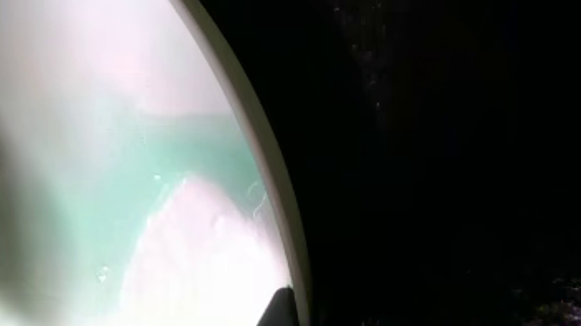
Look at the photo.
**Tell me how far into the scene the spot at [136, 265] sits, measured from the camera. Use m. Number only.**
0.130

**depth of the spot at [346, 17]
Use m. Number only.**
0.089

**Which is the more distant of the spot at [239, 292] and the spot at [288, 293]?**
spot at [239, 292]

